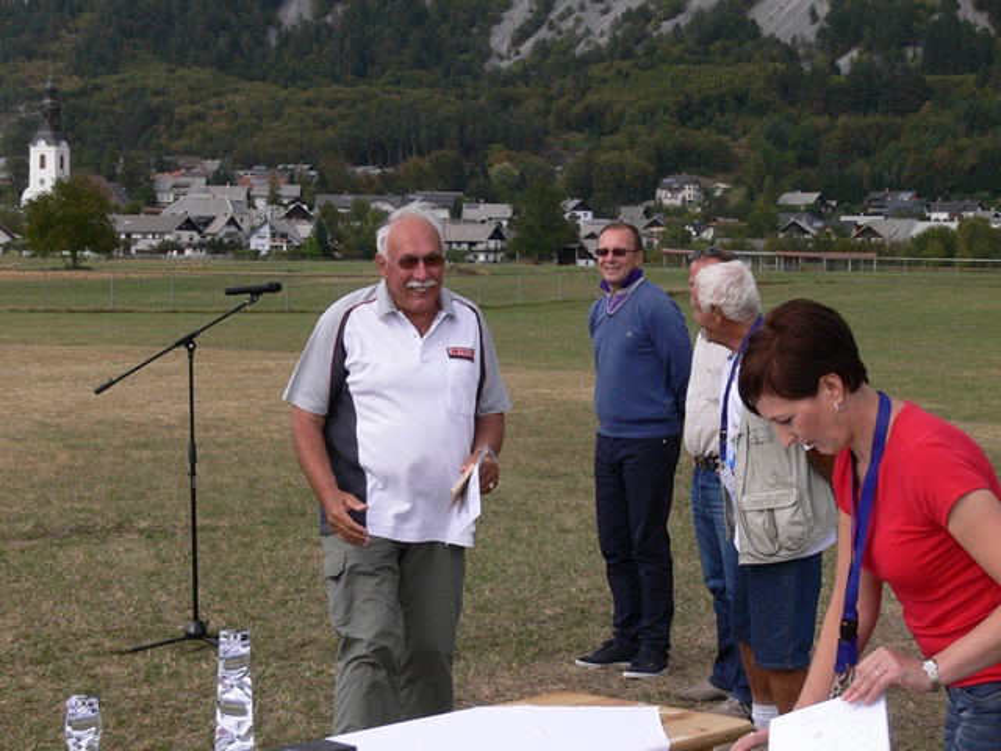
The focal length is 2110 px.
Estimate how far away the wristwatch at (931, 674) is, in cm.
340.3
